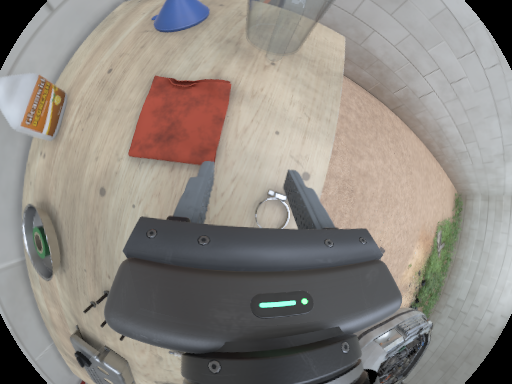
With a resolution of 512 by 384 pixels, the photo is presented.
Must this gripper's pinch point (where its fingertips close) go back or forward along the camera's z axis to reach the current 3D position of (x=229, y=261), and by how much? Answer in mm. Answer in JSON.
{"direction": "back", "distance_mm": 99}

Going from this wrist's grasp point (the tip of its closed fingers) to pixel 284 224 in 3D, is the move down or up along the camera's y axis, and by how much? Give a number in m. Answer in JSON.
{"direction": "down", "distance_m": 0.056}

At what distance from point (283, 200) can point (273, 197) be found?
0.013 meters

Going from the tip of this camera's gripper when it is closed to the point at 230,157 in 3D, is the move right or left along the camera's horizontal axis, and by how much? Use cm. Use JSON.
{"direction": "left", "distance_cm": 2.6}

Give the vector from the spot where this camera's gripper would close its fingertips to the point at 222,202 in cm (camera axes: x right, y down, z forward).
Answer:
(-3.6, 2.8, 5.2)

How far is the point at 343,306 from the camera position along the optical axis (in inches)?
1.62

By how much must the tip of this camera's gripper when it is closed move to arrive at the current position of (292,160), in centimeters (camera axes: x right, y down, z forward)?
(5.3, -2.6, 6.6)

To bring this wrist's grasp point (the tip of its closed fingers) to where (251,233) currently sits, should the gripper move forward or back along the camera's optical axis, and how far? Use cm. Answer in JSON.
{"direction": "back", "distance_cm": 8.7}

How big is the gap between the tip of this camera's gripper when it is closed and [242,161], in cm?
6.1

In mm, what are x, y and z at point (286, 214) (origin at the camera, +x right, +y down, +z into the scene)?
(39, 29, 216)

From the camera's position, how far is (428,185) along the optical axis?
58.38 inches

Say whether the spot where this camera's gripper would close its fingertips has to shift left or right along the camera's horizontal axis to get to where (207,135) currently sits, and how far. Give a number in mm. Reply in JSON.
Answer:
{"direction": "left", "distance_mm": 54}

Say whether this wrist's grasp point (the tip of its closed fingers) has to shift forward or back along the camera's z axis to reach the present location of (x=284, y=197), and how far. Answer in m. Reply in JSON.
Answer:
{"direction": "forward", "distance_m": 0.051}

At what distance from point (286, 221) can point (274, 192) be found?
4.0 cm

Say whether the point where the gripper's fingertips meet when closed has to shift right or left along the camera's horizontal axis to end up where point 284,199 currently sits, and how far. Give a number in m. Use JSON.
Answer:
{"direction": "right", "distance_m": 0.039}

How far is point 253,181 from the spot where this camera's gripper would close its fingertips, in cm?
5.8

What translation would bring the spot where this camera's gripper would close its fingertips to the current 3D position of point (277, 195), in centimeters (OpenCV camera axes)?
(3.0, 1.9, 5.0)

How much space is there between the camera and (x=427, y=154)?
149.1cm

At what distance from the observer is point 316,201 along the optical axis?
0.374ft
